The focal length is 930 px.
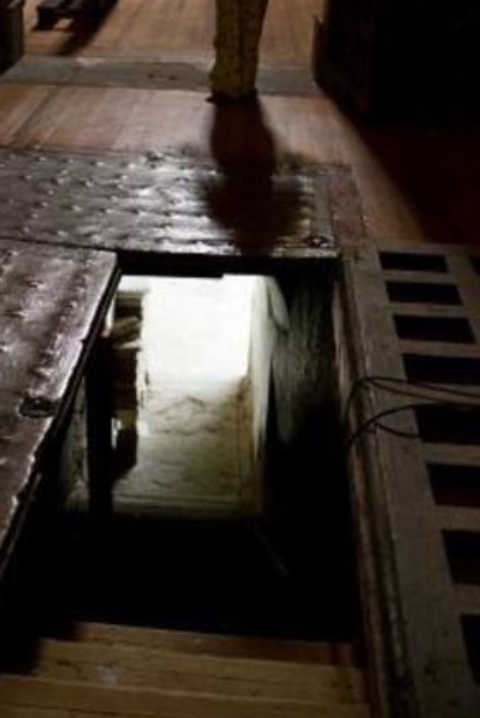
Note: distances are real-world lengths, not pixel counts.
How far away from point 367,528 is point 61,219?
189 centimetres

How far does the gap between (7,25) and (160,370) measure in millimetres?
2800

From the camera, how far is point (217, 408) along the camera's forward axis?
679cm

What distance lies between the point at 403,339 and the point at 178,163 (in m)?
1.69

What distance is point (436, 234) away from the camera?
11.7ft

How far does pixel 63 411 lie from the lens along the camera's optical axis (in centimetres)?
240

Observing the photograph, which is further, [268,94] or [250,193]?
[268,94]

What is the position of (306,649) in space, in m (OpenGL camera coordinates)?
(0.18, -0.78, -2.55)

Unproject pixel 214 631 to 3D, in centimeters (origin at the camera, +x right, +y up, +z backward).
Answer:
(-11, -117, -407)

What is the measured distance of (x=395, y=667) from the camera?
5.70ft

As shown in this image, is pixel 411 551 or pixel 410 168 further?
pixel 410 168

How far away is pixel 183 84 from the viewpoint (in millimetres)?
5432

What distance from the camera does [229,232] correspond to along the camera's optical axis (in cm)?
343

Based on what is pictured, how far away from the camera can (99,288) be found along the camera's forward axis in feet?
9.80

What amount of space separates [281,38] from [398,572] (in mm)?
5810

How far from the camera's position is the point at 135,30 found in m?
7.09

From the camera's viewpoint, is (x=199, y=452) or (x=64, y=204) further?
(x=199, y=452)

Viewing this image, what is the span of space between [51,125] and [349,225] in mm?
1831

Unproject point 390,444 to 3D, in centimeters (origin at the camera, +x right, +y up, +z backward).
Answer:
(37, -21, -230)

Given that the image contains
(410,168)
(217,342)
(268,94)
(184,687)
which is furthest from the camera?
(217,342)

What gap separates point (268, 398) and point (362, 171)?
1765 mm

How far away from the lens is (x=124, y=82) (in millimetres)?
5456

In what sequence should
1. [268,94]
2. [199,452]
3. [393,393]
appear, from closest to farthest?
[393,393]
[268,94]
[199,452]
